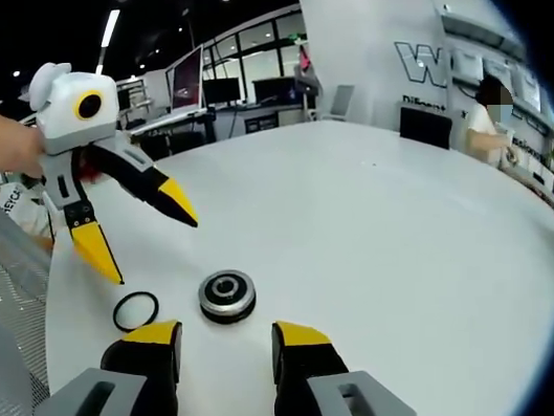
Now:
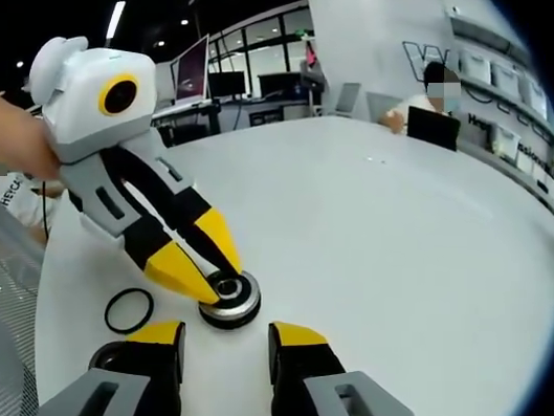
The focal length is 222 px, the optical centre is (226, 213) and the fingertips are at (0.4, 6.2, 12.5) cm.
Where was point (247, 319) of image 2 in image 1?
[244, 314]
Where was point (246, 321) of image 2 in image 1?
[243, 316]
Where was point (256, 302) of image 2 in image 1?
[251, 299]
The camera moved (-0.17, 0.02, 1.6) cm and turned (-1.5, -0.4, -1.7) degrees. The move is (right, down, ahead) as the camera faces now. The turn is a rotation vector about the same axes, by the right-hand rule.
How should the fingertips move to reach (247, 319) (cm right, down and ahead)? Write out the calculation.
Match in image 1: (244, 314)
Lens distortion: too large to triangulate
Depth ≈ 13.1 cm
Right of the camera ≈ 1.3 cm
Down from the camera ≈ 6.8 cm
Offset = (right, down, depth) − fingertips = (1.3, 6.8, 13.1) − (0.4, 6.2, 12.5) = (0.9, 0.6, 0.6) cm
Would closing now pinch that exact spot? maybe
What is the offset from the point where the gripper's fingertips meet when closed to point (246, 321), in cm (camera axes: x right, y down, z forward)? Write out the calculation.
Match in image 1: (243, 316)
Lens distortion: small
Corrected for the turn = (243, 316) rotated by (1.5, 0.4, 1.7) degrees = (241, 310)
Parallax in y = 310 − 321 = -11 px
Pixels from centre = 310 − 213 = 97 px
Depth = (focal length × move down − pixels from centre × move ahead) / parallax = (222 × 0.02 − 97 × 1.6) / (-11) = (4.44 − 155.2) / (-11) = -150.76 / (-11) = 13.7 cm
Right of the camera ≈ 1.3 cm
Down from the camera ≈ 7.3 cm
Offset = (right, down, depth) − fingertips = (1.3, 7.3, 13.7) − (0.4, 6.2, 12.5) = (0.9, 1.1, 1.2) cm
Would closing now pinch that exact spot? maybe
